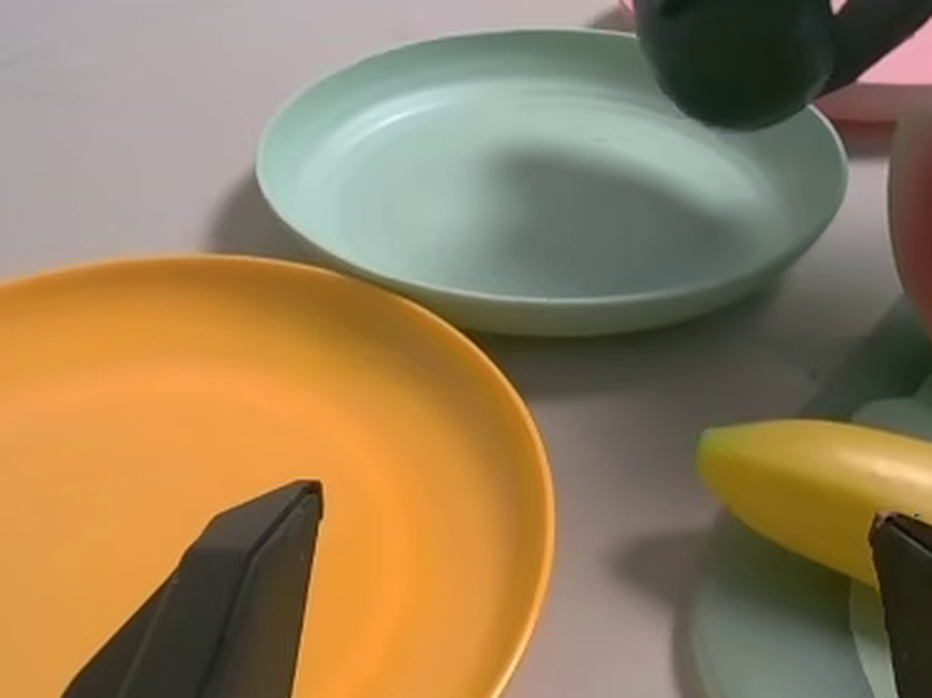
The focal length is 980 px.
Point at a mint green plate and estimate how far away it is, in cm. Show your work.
Position in the image: (513, 177)
Endpoints: (262, 182), (846, 182)
Apparent size = 846 − 262 = 584 px
Physical size ≈ 19.6 cm
Distance from the camera = focal length × physical size ÷ apparent size = 980 × 19.6 ÷ 584 = 32.9 cm
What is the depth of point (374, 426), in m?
0.26
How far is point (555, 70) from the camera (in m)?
0.41
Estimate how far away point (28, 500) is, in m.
0.25
